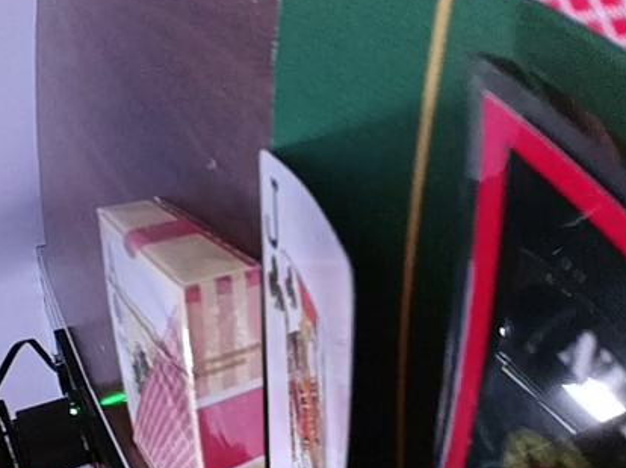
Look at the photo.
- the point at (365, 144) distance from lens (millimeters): 76
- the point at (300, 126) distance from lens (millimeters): 89
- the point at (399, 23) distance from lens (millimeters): 66
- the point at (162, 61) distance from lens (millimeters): 140
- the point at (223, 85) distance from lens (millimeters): 113
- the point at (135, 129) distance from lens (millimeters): 169
